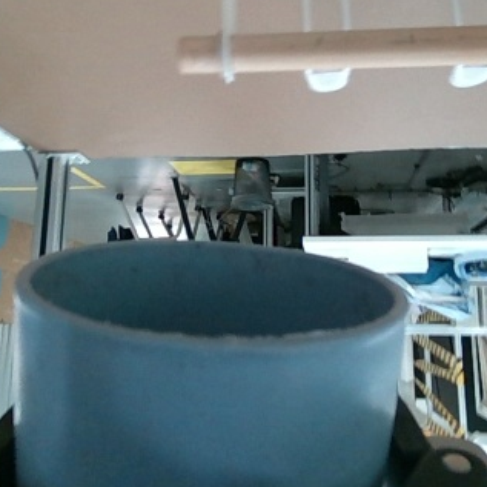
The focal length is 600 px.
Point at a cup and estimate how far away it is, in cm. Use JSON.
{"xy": [209, 403], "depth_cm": 8.2}
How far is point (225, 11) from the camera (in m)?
0.486
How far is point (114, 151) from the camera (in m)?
0.919
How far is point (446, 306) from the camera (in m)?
2.234
